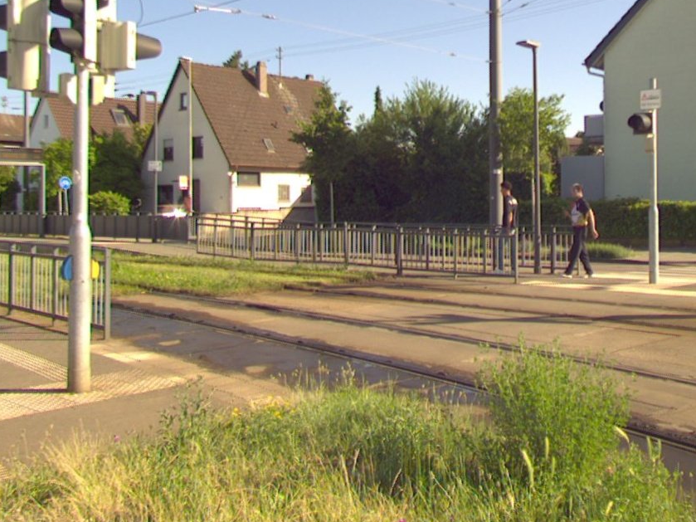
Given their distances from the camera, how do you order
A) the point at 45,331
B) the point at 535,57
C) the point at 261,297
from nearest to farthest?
the point at 45,331 < the point at 261,297 < the point at 535,57

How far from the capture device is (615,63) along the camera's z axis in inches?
1196

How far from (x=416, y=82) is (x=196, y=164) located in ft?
71.8

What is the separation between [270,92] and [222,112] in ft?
17.9

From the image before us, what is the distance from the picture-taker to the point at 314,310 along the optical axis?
1158 cm

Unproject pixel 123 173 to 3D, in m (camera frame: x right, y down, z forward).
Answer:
(-13.35, -5.21, 51.09)

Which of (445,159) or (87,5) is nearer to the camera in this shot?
(87,5)

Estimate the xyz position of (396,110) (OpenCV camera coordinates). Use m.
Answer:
(1.89, -5.63, 31.60)

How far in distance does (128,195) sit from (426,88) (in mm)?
25447

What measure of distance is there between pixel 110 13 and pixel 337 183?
2742 centimetres

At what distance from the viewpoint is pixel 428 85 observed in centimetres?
3414

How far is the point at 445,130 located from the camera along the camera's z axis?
95.3 feet

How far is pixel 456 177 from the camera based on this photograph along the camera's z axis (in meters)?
30.3

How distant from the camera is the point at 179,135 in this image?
169 ft

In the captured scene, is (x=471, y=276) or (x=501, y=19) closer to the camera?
(x=471, y=276)

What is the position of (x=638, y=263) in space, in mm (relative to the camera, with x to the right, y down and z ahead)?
(7514, 83, 20827)

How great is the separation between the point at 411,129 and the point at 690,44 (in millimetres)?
11023

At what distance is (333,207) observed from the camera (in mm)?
35008

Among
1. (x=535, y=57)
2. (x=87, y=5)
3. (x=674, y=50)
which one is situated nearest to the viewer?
(x=87, y=5)

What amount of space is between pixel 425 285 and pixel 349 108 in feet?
53.6

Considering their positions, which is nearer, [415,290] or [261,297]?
[261,297]

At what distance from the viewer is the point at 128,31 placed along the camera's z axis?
22.0 ft

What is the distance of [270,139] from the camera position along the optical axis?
51708mm
